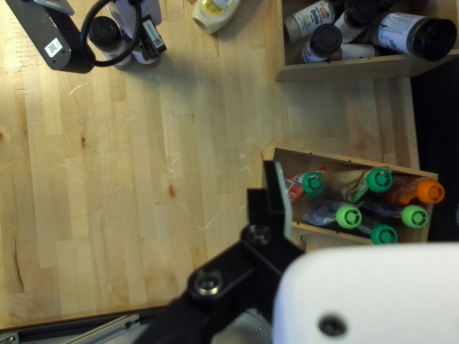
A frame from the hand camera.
Is a small leftward camera yaw a good way to centre the bottle at (420,36)?
No
Rotate this image 180 degrees: would the orange cap at (430,190) then appear lower than the bottle at (420,36)?
No
The bottle at (420,36) lands on which side, right or left, if the image is flipped top-to-bottom?
Right
